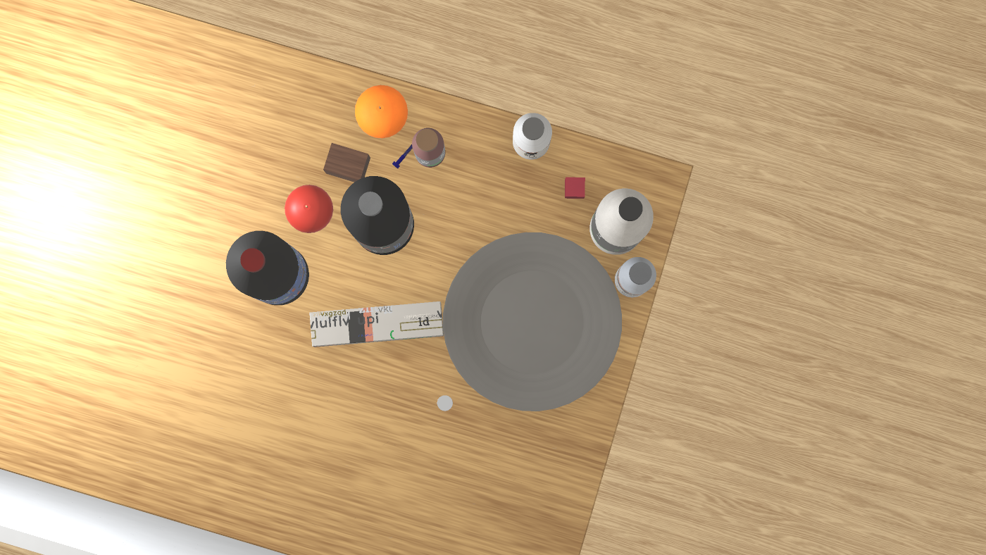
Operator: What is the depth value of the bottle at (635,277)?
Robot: ~2.66 meters.
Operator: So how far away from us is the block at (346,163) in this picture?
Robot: ~2.78 meters.
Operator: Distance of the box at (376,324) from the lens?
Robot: ~2.78 meters.
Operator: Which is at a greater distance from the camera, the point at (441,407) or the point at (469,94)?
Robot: The point at (469,94).
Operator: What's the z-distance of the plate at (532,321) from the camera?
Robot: ~2.81 meters.
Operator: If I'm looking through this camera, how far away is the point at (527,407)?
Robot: ~2.79 meters.
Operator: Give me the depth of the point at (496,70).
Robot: ~3.72 meters.
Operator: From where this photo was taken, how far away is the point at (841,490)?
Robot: ~3.67 meters.
